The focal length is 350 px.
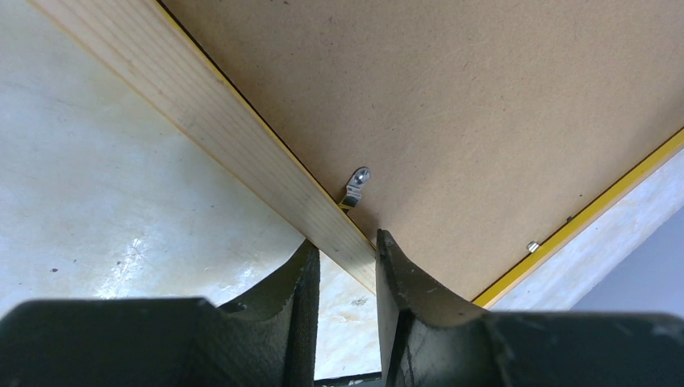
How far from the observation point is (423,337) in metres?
0.05

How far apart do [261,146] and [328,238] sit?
0.05 m

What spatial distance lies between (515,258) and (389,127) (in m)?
0.19

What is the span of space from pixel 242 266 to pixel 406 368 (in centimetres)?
9.0

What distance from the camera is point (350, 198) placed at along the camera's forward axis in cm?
14.1

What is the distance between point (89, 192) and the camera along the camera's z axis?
93mm

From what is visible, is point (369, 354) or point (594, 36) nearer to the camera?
point (594, 36)

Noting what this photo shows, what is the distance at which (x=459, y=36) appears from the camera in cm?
11.7

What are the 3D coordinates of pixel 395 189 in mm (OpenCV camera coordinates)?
(21, -2, 151)

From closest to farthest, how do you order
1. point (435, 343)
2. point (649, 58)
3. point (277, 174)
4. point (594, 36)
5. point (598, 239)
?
point (435, 343)
point (277, 174)
point (594, 36)
point (649, 58)
point (598, 239)

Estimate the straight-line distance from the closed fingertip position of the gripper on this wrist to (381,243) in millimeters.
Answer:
26

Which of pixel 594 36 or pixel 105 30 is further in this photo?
pixel 594 36

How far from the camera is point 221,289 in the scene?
5.56 inches

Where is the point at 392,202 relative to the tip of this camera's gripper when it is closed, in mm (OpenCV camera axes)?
(20, -15, 6)

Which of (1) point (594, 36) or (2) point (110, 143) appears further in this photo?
(1) point (594, 36)

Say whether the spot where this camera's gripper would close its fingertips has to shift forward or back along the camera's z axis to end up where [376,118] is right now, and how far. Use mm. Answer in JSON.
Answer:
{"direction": "back", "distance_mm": 27}

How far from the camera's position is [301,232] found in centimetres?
13.3

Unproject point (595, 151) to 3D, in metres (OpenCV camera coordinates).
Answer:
(0.156, -0.026, 0.218)

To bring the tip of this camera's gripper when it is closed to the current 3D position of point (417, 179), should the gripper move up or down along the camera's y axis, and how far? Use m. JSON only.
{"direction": "up", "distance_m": 0.026}

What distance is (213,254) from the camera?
127mm

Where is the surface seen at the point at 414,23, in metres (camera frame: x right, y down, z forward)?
(0.020, -0.052, 0.105)

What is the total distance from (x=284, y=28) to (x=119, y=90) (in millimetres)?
43

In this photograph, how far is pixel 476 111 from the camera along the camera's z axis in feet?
0.47

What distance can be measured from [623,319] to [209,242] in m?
0.12

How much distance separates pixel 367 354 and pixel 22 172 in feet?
0.78

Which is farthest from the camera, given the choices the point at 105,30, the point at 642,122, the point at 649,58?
the point at 642,122

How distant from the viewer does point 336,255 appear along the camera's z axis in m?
0.15
